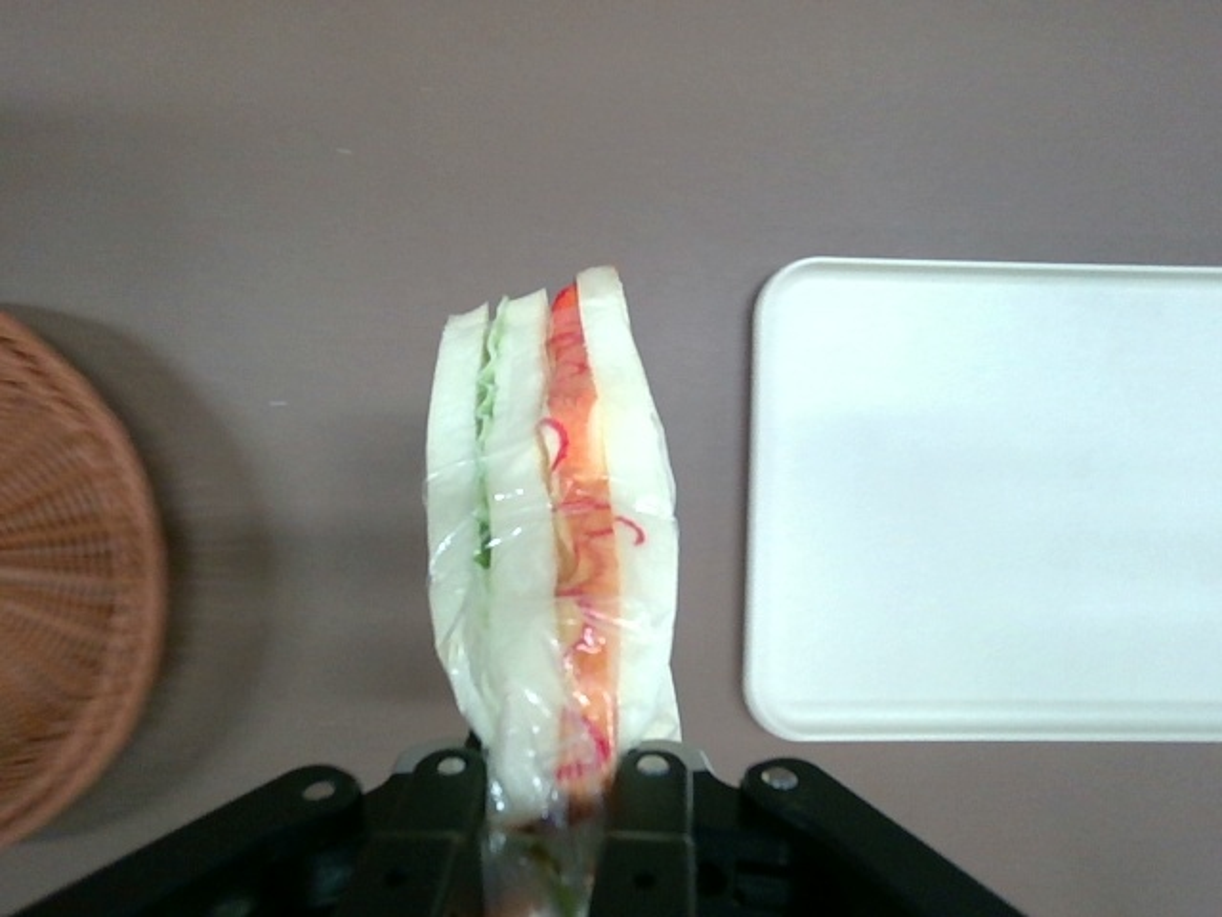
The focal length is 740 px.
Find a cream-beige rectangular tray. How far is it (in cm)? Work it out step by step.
Pixel: (986, 549)
Edge pixels: (983, 264), (983, 738)
Size in the image = 738 − 264 = 474 px
Actual size ≈ 26.9 cm
Distance = focal length × actual size / size in the image = 740 × 26.9 / 474 = 42.0 cm
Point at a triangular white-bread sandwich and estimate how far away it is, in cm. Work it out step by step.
Pixel: (554, 533)
Edge pixels: (430, 550), (676, 541)
Size in the image = √((676 − 430)² + (550 − 541)²) = 246 px
Actual size ≈ 4.8 cm
Distance = focal length × actual size / size in the image = 740 × 4.8 / 246 = 14.4 cm
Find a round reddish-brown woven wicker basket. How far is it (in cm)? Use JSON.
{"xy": [83, 553], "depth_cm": 39.0}
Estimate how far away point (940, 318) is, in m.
0.410
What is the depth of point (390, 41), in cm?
39.7
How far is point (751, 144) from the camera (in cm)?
40.4
